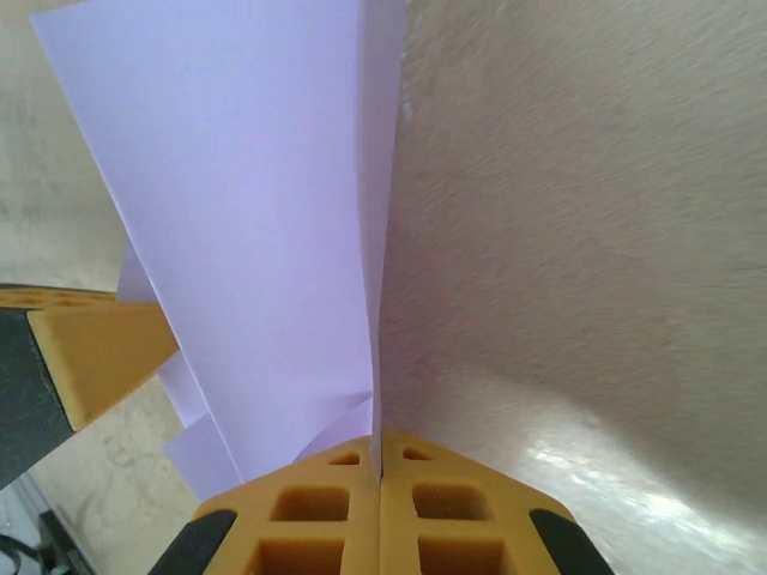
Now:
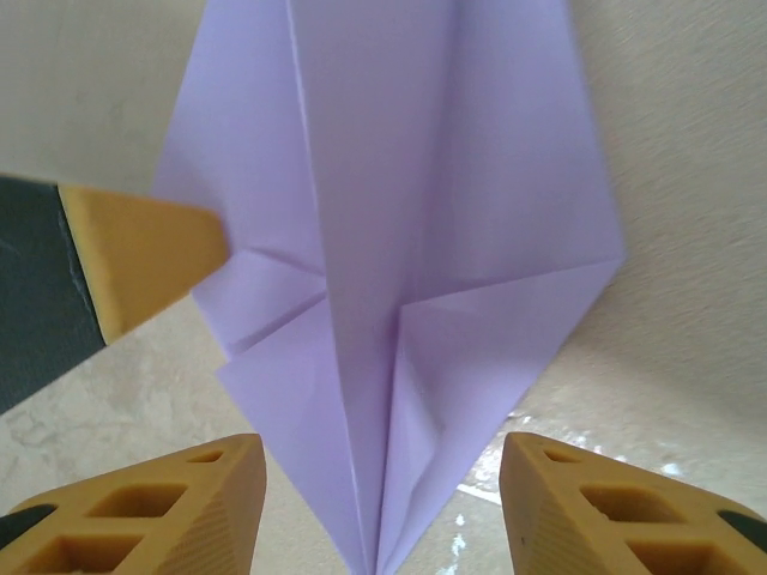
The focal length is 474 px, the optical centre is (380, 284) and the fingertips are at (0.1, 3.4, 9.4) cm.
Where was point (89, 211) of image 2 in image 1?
[53, 330]
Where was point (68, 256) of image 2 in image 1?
[39, 366]
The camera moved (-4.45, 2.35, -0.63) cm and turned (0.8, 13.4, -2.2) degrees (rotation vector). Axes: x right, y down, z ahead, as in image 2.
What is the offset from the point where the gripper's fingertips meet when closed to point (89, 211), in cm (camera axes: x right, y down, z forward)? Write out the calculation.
Same point in image 1: (53, 330)
Lens distortion: small
Without the rotation = (53, 330) rotated by (-0.8, -13.4, 2.2) degrees = (-149, 330)
Shift in x = -149 − 89 = -238 px
Pixels from centre = -149 − 380 = -529 px
Depth = (focal length × move right − pixels from centre × move ahead) ÷ shift = (474 × (-4.45) − (-529) × (-0.63)) ÷ (-238) = (-2109.3 − 333.27) ÷ (-238) = -2442.57 ÷ (-238) = 10.3 cm
Right of the camera = (x − centre x) × depth ÷ focal length = (89 − 380) × 10.3 ÷ 474 = -6.3 cm
Down from the camera = (y − centre y) × depth ÷ focal length = (211 − 284) × 10.3 ÷ 474 = -1.6 cm
Offset = (right, down, depth) − fingertips = (-6.3, -1.6, 10.3) − (0.1, 3.4, 9.4) = (-6.4, -5.0, 0.9) cm
If I closed now, would that point be between the fingertips? no
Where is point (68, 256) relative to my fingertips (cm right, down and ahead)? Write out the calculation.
Same point in image 1: (39, 366)
Lens distortion: small
Without the rotation = (39, 366) rotated by (-0.8, -13.4, 2.2) degrees = (-173, 375)
Shift in x = -173 − 68 = -241 px
Pixels from centre = -173 − 380 = -553 px
Depth = (focal length × move right − pixels from centre × move ahead) ÷ shift = (474 × (-4.45) − (-553) × (-0.63)) ÷ (-241) = (-2109.3 − 348.39) ÷ (-241) = -2457.69 ÷ (-241) = 10.2 cm
Right of the camera = (x − centre x) × depth ÷ focal length = (68 − 380) × 10.2 ÷ 474 = -6.7 cm
Down from the camera = (y − centre y) × depth ÷ focal length = (256 − 284) × 10.2 ÷ 474 = -0.6 cm
Offset = (right, down, depth) − fingertips = (-6.7, -0.6, 10.2) − (0.1, 3.4, 9.4) = (-6.8, -4.0, 0.8) cm
If I closed now, would that point be between the fingertips? no
